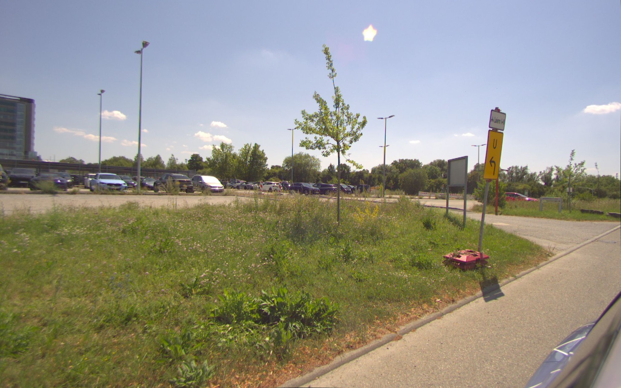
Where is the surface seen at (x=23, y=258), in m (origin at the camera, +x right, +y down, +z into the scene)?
(-4.05, 0.94, 4.60)

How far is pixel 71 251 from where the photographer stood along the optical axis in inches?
198

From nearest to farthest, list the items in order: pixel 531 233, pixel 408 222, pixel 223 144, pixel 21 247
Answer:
pixel 21 247, pixel 408 222, pixel 531 233, pixel 223 144

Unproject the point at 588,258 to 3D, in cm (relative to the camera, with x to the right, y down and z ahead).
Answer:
(658, 153, 748)

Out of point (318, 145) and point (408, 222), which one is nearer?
point (318, 145)

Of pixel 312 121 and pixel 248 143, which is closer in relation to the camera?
pixel 312 121

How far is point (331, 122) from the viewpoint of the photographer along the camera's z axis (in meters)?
8.54

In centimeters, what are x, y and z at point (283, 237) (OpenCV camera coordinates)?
(-47, 92, 655)

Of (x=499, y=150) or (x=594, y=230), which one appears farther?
(x=594, y=230)

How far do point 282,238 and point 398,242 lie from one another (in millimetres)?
2865

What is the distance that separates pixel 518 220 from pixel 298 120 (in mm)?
13021

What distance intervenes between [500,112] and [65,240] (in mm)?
8208

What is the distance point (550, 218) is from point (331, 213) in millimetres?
15036

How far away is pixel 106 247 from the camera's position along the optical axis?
5309mm

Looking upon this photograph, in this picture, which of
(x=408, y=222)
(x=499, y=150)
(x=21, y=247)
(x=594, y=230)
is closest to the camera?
(x=21, y=247)

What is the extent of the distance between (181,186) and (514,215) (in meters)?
23.1

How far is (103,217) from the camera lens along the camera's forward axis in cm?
713

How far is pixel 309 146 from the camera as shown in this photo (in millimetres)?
8650

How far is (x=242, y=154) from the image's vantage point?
6443 cm

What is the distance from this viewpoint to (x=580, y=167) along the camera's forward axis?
82.7ft

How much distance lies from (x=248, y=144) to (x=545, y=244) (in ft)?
200

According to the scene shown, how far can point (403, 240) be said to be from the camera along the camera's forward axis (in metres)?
7.57

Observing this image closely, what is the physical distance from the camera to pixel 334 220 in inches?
361
